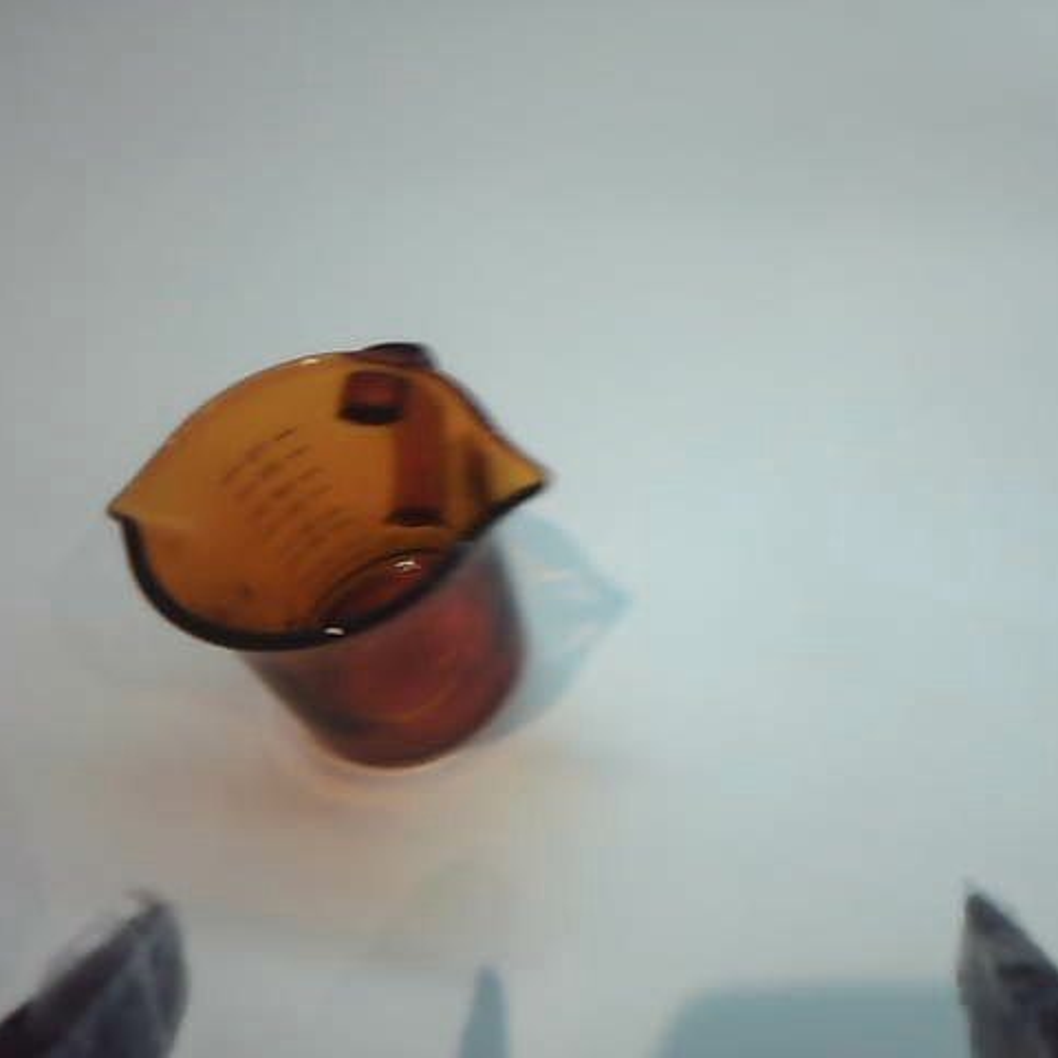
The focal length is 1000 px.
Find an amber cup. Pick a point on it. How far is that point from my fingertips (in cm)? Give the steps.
Where the fingertips would meet: at (569, 916), depth ≈ 9.6 cm
Amber cup: at (309, 523), depth ≈ 19.6 cm
Ahead = object depth - fingertip depth = 19.6 - 9.6 = 10.0 cm
Right of the fingertips ≈ -6.0 cm
Down from the fingertips ≈ -3.8 cm
Total distance = √(ahead² + right² + down²) = √(10.0² + (-6.0)² + (-3.8)²) = 12.3 cm
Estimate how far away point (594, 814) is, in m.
0.194
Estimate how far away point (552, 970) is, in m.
0.179
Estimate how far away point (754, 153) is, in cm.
29.9
